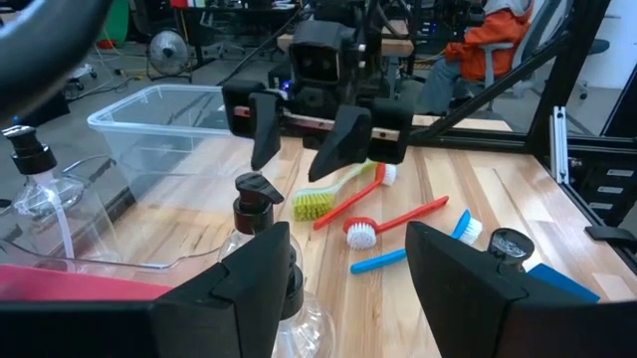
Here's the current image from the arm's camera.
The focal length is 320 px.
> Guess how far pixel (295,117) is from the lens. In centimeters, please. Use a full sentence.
The estimated depth of pixel (295,117) from the camera is 31.9 centimetres.
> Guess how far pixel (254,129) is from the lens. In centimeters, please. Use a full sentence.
The estimated depth of pixel (254,129) from the camera is 30.5 centimetres.
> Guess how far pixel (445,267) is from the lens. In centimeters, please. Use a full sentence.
The estimated depth of pixel (445,267) from the camera is 7.9 centimetres.
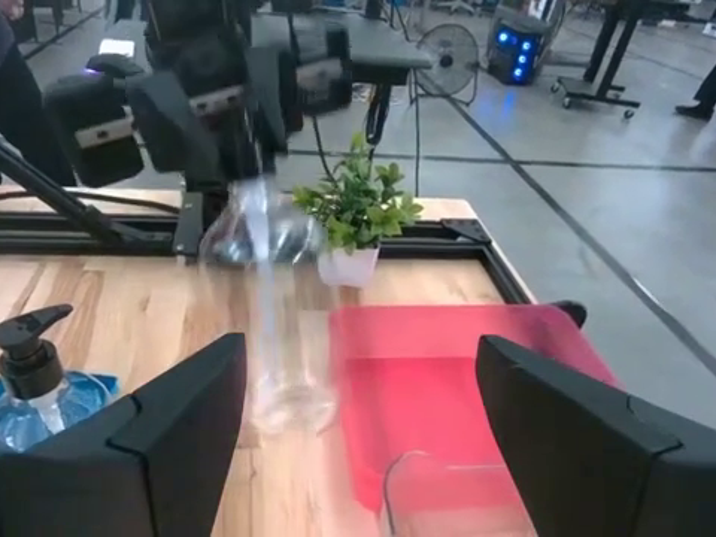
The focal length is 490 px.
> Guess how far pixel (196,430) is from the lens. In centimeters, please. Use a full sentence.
The estimated depth of pixel (196,430) from the camera is 7.2 centimetres.
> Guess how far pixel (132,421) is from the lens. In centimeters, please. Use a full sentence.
The estimated depth of pixel (132,421) from the camera is 6.3 centimetres.
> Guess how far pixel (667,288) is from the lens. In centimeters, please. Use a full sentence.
The estimated depth of pixel (667,288) from the camera is 242.3 centimetres.
